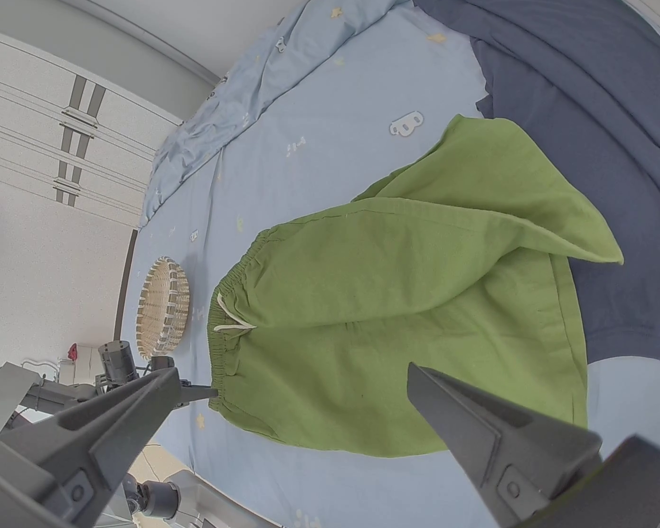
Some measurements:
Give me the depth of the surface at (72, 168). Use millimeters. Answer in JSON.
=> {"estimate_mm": 1073}
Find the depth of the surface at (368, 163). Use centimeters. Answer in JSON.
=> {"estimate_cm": 34.8}
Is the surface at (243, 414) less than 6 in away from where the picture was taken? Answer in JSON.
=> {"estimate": false}
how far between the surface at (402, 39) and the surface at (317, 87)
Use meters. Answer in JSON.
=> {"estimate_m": 0.205}
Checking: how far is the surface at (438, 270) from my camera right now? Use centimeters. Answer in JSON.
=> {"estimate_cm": 21.9}
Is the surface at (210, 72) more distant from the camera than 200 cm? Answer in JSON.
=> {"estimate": false}
